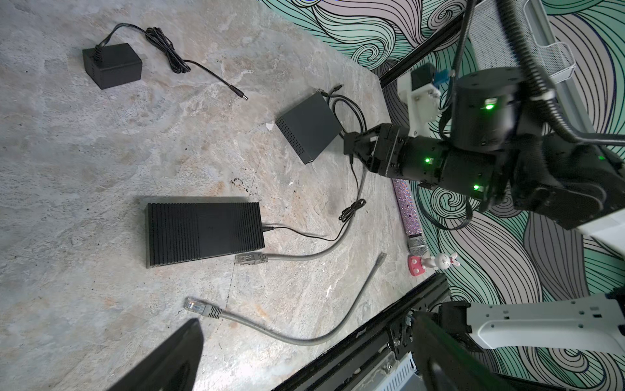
Q: For reaching the narrow black ribbed box at (192,231), does the plug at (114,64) go up or down in the picture?
A: down
Q: How should the gripper move sideways to get away from the plug: to the left or to the right?
A: right
Q: Does 0.1 metres of forward motion undershoot the narrow black ribbed box at (192,231), in terms of where the gripper's fingertips end up? Reply YES or NO.
A: YES.
Q: If the gripper stays put, must the narrow black ribbed box at (192,231) move to the right to align with it? Reply YES or NO.
A: YES.
